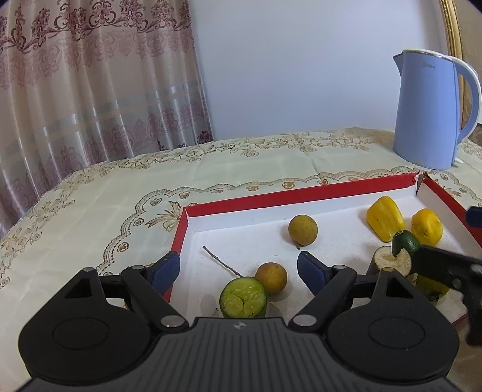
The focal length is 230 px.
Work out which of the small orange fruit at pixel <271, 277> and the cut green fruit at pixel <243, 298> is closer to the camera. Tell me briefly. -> The cut green fruit, it seems.
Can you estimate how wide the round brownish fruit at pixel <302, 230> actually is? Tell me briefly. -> Something like 2.9 cm.
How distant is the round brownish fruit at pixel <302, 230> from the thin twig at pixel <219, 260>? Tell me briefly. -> 8.3 cm
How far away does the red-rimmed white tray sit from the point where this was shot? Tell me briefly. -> Estimated at 24.3 cm.
